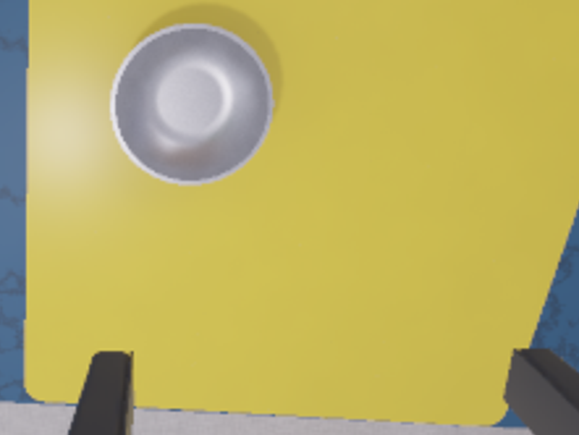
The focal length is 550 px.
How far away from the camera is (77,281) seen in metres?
0.421

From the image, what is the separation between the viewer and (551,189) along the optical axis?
1.590 ft

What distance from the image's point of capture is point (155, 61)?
0.362m

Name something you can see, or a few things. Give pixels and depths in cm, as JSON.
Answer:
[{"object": "bowl", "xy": [192, 103], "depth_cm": 38.5}]

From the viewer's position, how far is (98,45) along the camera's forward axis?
0.357 m
